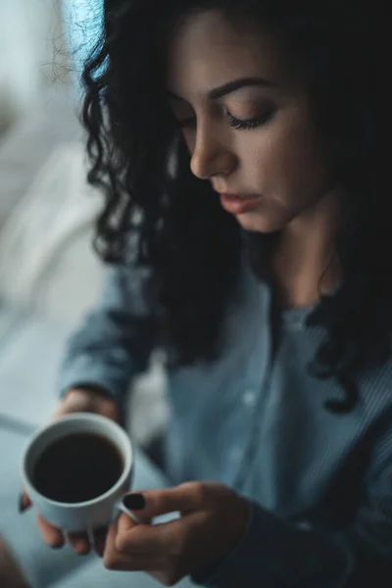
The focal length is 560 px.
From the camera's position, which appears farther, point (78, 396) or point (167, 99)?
point (78, 396)

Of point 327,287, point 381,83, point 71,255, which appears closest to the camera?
point 381,83

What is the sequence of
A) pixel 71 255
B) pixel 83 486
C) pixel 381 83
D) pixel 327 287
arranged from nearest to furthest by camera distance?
1. pixel 381 83
2. pixel 83 486
3. pixel 327 287
4. pixel 71 255

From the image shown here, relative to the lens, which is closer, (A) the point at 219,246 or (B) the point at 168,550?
(B) the point at 168,550

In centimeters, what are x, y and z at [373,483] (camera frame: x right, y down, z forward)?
(22, 23, 68)

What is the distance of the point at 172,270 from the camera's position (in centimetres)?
77

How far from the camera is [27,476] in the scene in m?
0.54

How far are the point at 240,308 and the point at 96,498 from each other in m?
0.35

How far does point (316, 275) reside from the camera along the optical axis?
0.69m

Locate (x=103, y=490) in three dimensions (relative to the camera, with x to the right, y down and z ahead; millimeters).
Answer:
(-93, 196, 557)

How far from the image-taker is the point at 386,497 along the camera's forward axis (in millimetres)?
646

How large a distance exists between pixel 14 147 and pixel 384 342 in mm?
1162

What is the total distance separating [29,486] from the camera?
52 cm

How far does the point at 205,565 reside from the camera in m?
0.61

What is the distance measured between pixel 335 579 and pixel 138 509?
277mm

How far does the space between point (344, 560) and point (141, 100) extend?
551mm

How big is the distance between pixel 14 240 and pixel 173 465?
2.05 feet

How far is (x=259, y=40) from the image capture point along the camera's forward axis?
450 millimetres

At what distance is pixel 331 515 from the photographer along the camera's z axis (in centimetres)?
75

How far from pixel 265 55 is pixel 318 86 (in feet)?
0.17

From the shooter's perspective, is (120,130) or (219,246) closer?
(120,130)

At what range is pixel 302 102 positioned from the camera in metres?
0.48

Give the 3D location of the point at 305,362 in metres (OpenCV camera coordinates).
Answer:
(0.14, 0.09, 0.70)
